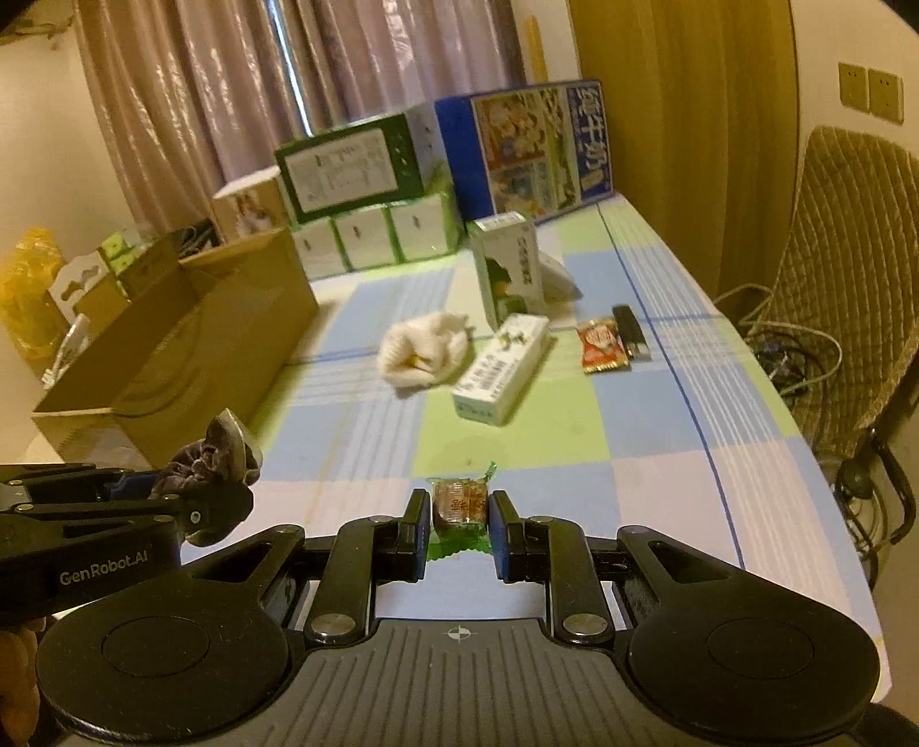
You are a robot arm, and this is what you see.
<question>Is the white box near (x=486, y=392) slimmer than 10 cm? (Y/N)</question>
<answer>Y</answer>
<question>In which horizontal direction must the red snack packet be translated to be centred in the frame?</question>
<answer>left</answer>
<question>Imagine sliding the white box near (x=486, y=392) to where the red snack packet near (x=604, y=354) is: how far left/right, up/down and forward/back does it go, by the camera's axes? Round it.</question>
<answer>right by 11 cm, then up by 4 cm, then forward by 3 cm</answer>
